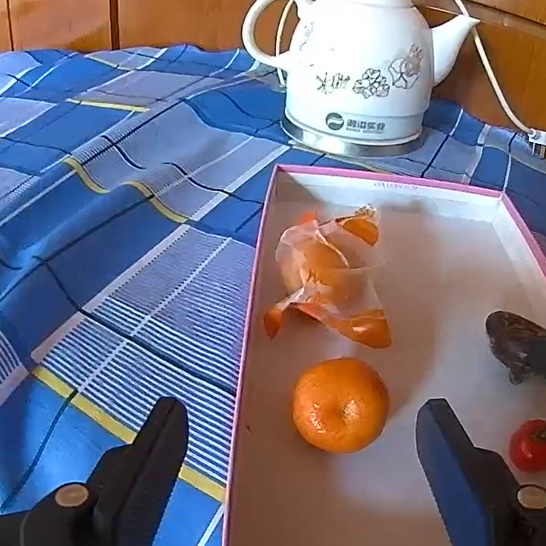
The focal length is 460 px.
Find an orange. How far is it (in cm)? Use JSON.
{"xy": [339, 403], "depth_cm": 18.0}
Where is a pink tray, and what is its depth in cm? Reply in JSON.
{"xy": [239, 414], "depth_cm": 17.9}
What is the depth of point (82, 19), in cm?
70.0
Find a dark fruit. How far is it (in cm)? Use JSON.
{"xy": [506, 332], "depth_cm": 22.2}
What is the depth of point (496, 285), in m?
0.294
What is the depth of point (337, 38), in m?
0.368
